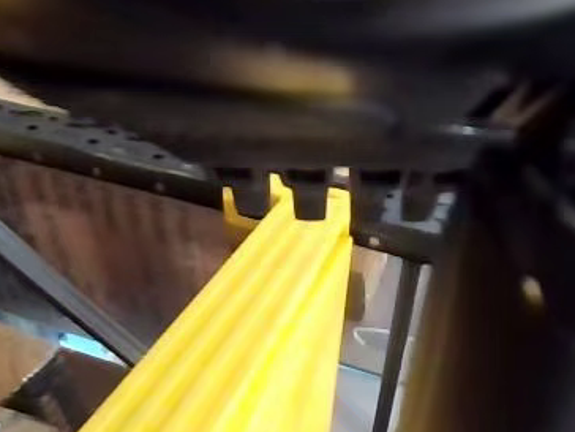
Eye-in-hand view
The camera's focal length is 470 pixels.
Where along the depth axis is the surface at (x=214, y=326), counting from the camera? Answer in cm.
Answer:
Close to 21.5 cm.
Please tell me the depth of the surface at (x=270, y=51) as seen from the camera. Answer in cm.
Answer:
It's roughly 4.9 cm from the lens.
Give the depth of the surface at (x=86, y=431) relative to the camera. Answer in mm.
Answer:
The depth is 178 mm.
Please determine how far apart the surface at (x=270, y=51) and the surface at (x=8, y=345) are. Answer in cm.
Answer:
~45.9 cm
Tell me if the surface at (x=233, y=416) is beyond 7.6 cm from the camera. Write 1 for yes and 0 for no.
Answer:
1
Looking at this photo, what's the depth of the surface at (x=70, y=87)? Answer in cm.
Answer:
5.5 cm.
